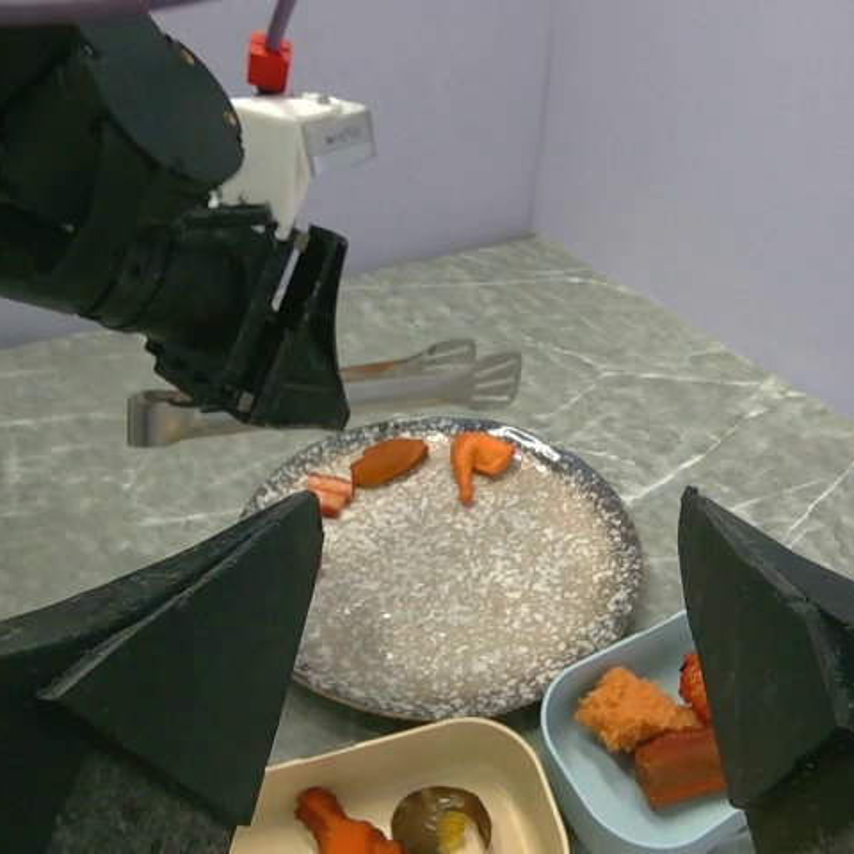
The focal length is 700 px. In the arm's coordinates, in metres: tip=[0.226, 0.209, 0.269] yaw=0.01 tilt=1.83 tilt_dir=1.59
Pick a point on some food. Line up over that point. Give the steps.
Food: at (442, 819)
Spot straight below the gripper: below the picture
Gap right in the picture ≈ -0.018 m
Gap up in the picture ≈ 0.051 m
Picture right, in the arm's axes = (cos(yaw), sin(yaw)) = (cos(0.01), sin(0.01)) = (1.000, 0.010)
Picture up, in the arm's axes = (-sin(yaw), cos(yaw)) = (-0.010, 1.000)
Move = gap right · picture right + gap up · picture up = -0.018 · (1.000, 0.010) + 0.051 · (-0.010, 1.000) = (-0.019, 0.051) m
Target = tip + move = (0.226, 0.209) + (-0.019, 0.051) = (0.207, 0.260) m
Distance to move = √((-0.019)² + 0.051²) = 0.054 m
Lined up before the move (within 0.02 m)? 0.054 ≥ 0.02, so no
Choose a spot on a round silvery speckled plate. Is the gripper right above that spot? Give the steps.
Round silvery speckled plate: at (449, 609)
Spot straight below the gripper: below the picture
Gap right in the picture ≈ -0.026 m
Gap up in the picture ≈ 0.182 m
Picture right, in the arm's axes = (cos(yaw), sin(yaw)) = (cos(0.01), sin(0.01)) = (1.000, 0.010)
Picture up, in the arm's axes = (-sin(yaw), cos(yaw)) = (-0.010, 1.000)
Move = gap right · picture right + gap up · picture up = -0.026 · (1.000, 0.010) + 0.182 · (-0.010, 1.000) = (-0.028, 0.182) m
Target = tip + move = (0.226, 0.209) + (-0.028, 0.182) = (0.198, 0.391) m
Distance to move = √((-0.028)² + 0.182²) = 0.184 m
Lined up (within 0.02 m)? 0.184 ≥ 0.02, so no
